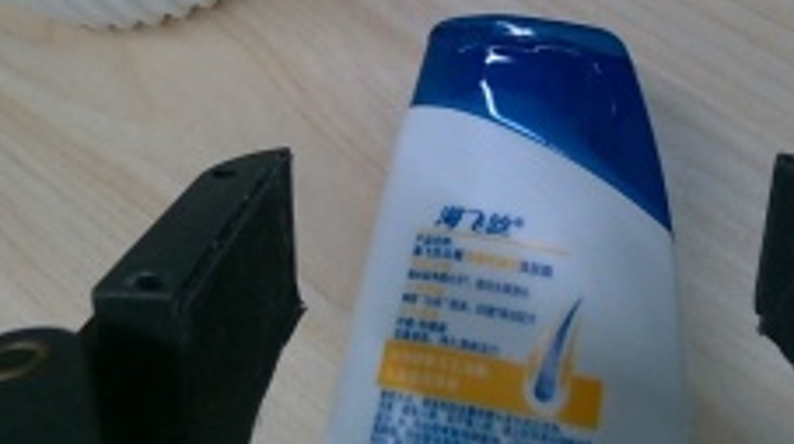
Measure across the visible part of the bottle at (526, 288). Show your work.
Physical span ≈ 5.3 cm
Opposite edges: (362, 288), (676, 288)
Span in pixels = 676 - 362 = 314 px
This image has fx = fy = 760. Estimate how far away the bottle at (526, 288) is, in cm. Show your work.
Distance from the camera = focal length * physical span / span in pixels = 760 * 5.3 / 314 = 12.8 cm
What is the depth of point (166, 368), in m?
0.067
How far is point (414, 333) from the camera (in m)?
0.122
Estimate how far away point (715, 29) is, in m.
0.176
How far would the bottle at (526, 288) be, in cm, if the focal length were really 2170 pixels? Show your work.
Distance from the camera = focal length * physical span / span in pixels = 2170 * 5.3 / 314 = 36.6 cm
